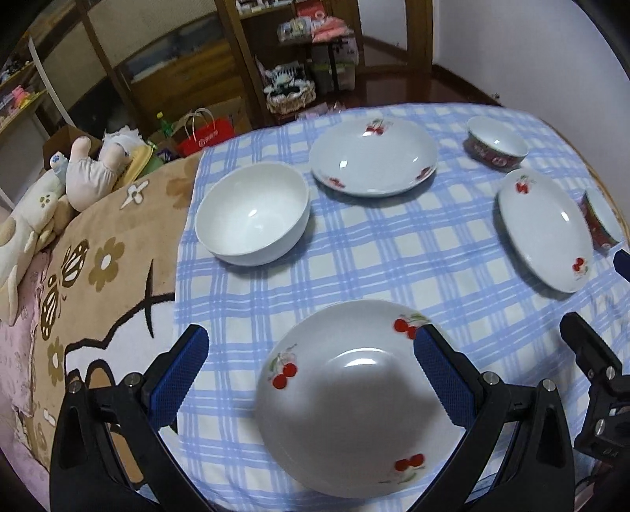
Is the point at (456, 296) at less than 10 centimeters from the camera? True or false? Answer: false
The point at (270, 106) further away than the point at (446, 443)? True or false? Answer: true
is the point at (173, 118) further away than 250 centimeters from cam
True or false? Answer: false
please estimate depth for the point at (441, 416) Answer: The depth of the point at (441, 416) is 16.4 centimeters.
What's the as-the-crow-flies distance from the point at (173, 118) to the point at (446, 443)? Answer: The distance separating the point at (173, 118) and the point at (446, 443) is roughly 167.2 centimeters.
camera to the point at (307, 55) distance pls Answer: The estimated depth of the point at (307, 55) from the camera is 116.1 centimeters.
